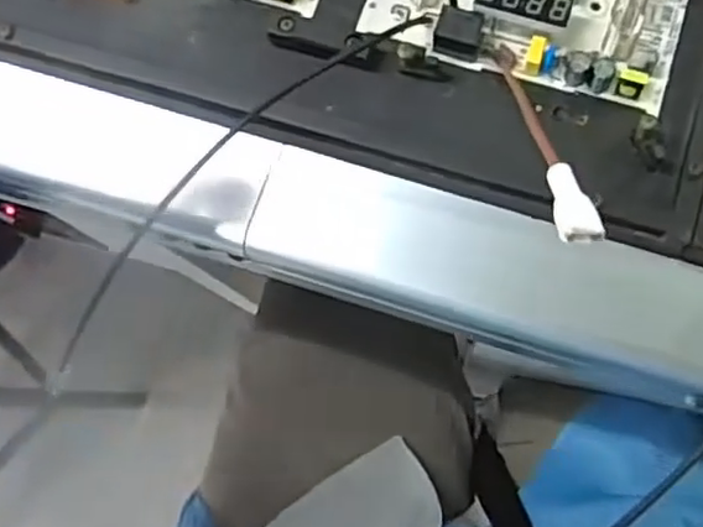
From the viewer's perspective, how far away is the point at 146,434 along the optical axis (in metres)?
1.06

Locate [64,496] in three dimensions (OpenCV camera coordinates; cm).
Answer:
(-36.6, 30.1, 107.4)

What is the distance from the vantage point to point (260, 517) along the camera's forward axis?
1.603 ft

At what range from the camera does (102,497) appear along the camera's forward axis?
3.509ft

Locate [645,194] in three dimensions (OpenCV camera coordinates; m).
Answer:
(0.122, -0.029, 0.304)

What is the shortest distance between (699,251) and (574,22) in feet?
0.38

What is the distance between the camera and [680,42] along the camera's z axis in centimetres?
31.8

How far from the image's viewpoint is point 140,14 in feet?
1.16

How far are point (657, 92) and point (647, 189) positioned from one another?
0.05 m

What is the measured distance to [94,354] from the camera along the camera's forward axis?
105.4 cm

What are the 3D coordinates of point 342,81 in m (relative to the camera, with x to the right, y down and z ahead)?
(-0.002, -0.080, 0.331)

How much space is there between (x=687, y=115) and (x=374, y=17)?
142 mm

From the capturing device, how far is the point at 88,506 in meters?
1.07

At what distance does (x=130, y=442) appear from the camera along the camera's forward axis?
1061mm

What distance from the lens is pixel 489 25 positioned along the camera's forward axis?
0.33 meters

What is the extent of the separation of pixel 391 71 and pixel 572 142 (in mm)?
84
